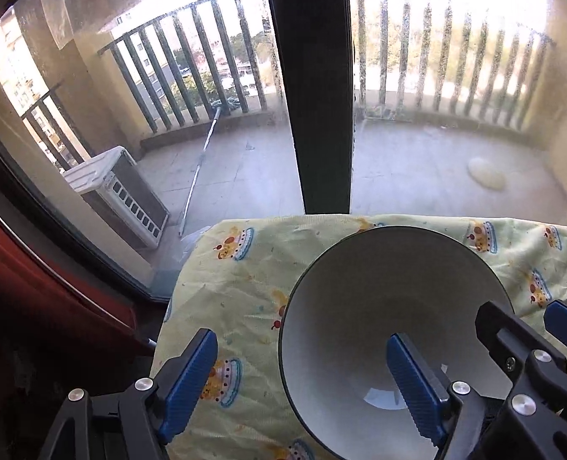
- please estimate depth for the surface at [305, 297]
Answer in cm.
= 12.4
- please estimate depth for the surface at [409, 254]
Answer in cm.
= 13.4
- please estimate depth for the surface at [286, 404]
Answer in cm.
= 14.5
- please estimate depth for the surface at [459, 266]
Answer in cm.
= 12.0
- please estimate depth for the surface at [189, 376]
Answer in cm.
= 7.9
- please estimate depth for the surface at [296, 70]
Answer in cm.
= 23.5
